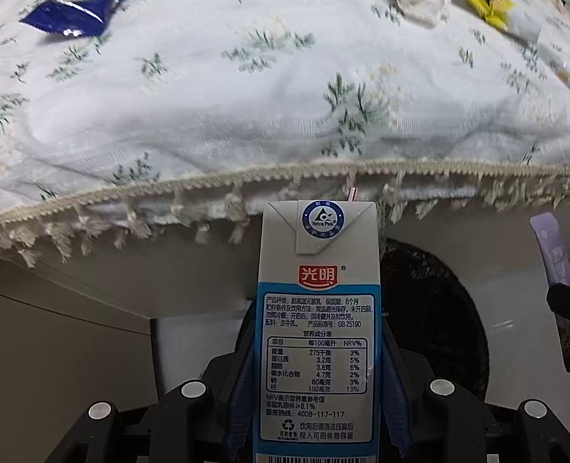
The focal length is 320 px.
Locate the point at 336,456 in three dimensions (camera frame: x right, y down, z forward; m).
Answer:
(0.015, 0.071, 0.082)

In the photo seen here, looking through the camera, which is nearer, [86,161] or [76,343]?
[86,161]

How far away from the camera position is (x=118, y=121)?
127mm

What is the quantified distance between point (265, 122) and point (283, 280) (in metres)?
0.071

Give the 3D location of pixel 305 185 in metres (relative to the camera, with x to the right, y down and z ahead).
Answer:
(0.011, -0.026, 0.179)

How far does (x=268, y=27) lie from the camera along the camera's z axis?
147 mm

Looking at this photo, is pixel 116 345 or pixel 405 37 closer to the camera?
pixel 405 37

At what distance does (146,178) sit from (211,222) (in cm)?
7.9

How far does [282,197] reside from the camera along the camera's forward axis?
0.604 ft

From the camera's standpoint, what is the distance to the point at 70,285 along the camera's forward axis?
0.422 meters

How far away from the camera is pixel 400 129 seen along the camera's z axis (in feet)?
0.467

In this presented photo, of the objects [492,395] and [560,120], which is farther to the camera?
[492,395]

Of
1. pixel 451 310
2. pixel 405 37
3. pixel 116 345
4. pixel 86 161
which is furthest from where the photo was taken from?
pixel 116 345

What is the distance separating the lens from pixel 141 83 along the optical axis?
12.9 cm

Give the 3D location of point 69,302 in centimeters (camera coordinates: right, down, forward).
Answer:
(-35.3, 10.6, 42.8)

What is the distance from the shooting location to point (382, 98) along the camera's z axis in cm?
13.5

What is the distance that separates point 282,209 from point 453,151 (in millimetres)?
114

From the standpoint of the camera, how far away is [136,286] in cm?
46.7

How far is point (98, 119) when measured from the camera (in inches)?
4.94

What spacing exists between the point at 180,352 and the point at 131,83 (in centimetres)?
88.6

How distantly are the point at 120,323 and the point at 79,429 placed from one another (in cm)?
65.7

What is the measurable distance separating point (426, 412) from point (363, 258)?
55mm

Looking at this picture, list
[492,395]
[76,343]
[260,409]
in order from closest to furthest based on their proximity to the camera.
1. [260,409]
2. [76,343]
3. [492,395]
